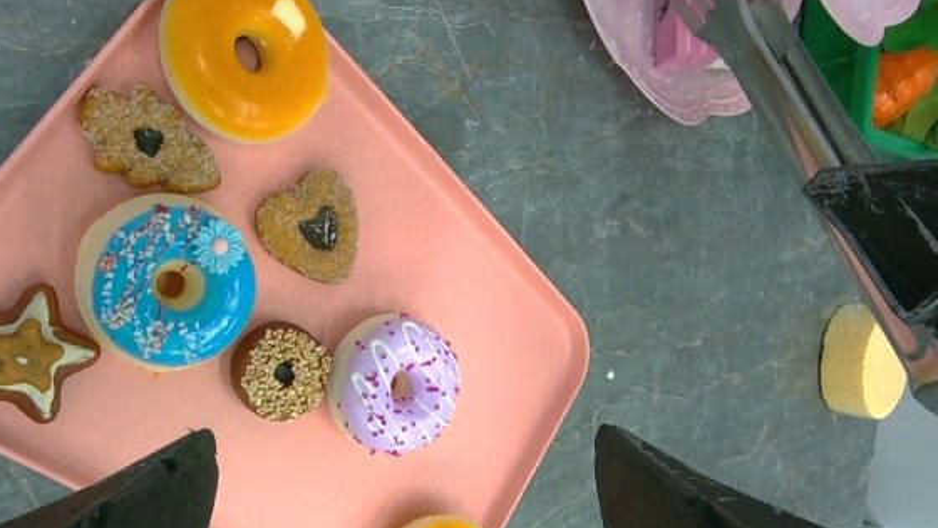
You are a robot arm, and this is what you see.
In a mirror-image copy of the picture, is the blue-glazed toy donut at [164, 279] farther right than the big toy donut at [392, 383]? yes
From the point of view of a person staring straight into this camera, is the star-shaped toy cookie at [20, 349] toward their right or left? right
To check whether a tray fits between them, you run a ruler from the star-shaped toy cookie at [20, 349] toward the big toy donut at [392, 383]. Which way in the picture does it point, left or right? right
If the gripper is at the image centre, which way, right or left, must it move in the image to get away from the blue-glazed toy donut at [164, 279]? right
